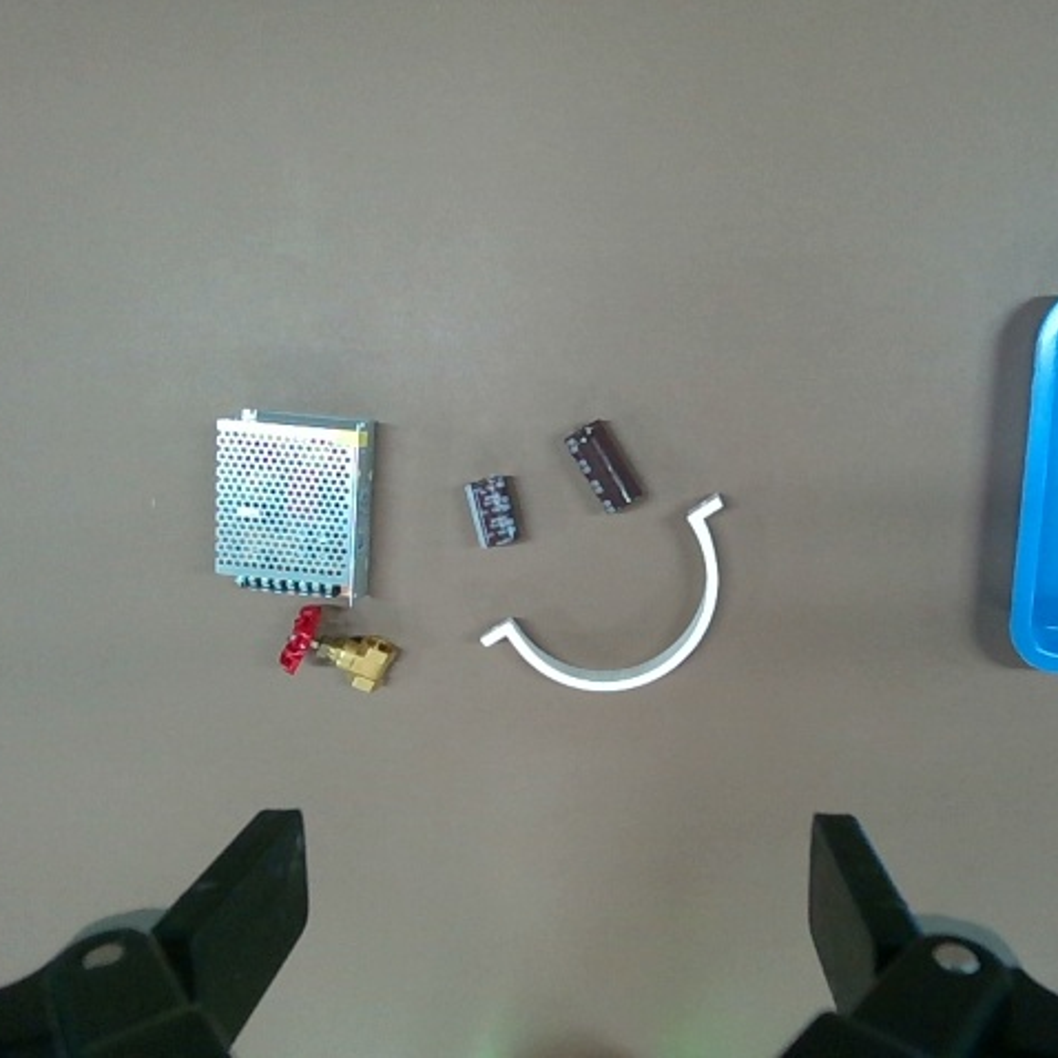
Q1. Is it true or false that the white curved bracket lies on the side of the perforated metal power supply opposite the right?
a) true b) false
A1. b

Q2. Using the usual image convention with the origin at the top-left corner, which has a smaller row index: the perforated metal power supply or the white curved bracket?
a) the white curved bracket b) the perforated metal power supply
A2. b

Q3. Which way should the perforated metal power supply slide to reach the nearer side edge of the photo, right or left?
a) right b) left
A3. b

